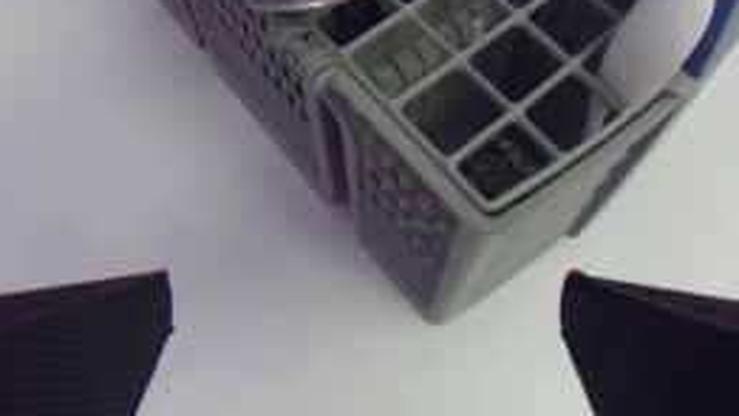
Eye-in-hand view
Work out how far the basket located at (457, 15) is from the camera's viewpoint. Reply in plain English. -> The camera sees the basket located at (457, 15) at a depth of 15 centimeters.
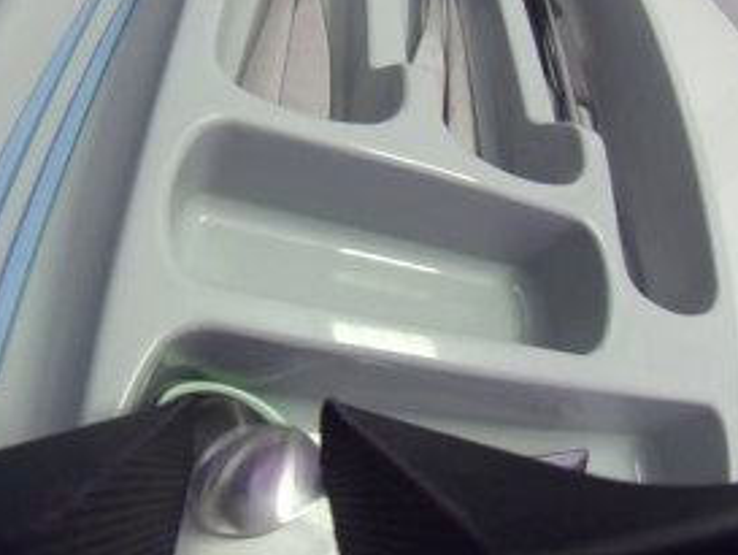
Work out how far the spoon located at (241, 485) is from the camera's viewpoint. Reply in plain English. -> The camera sees the spoon located at (241, 485) at a depth of 12 centimeters.
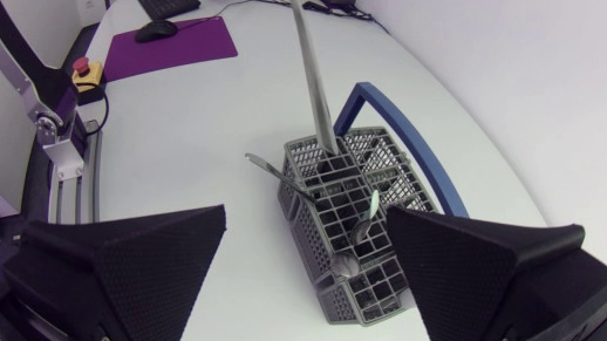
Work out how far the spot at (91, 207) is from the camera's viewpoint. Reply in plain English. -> The camera sees the spot at (91, 207) at a depth of 30 centimeters.
